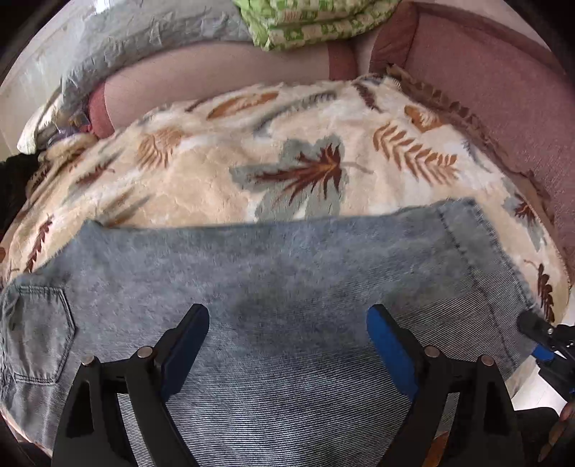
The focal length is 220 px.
Input: I need the actual distance from point (248,176) to point (290,333), not the on-screen one.
Output: about 6 inches
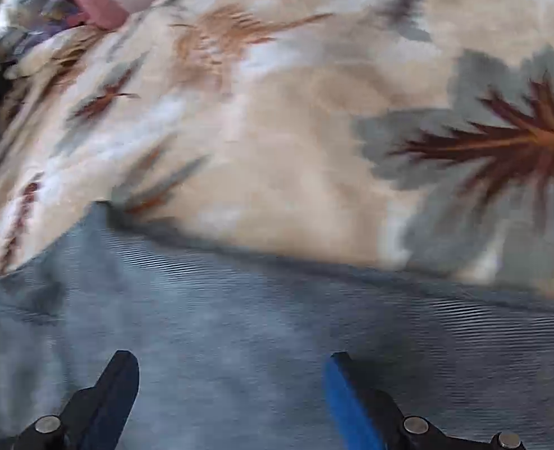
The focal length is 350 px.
Input: I need the actual distance from point (317,446) to point (2,8), not the on-screen one.
Output: about 33 inches
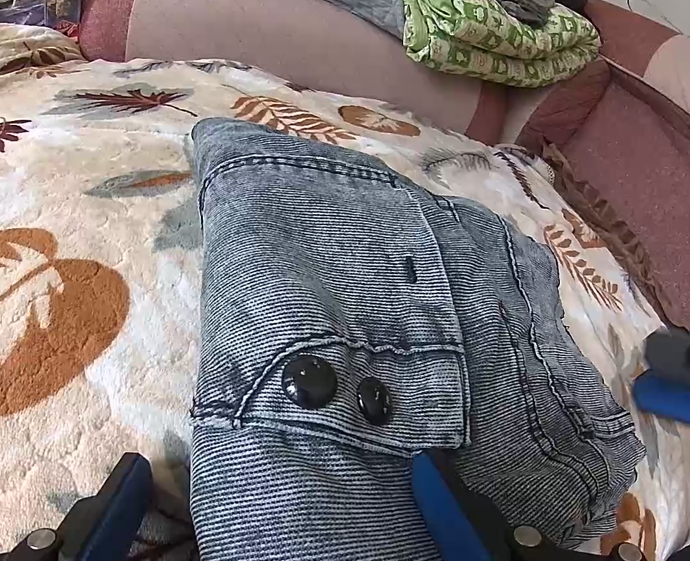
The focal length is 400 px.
Input: I need the actual distance from point (183,369) to point (545,238), not the on-screen one.
Output: about 17 inches
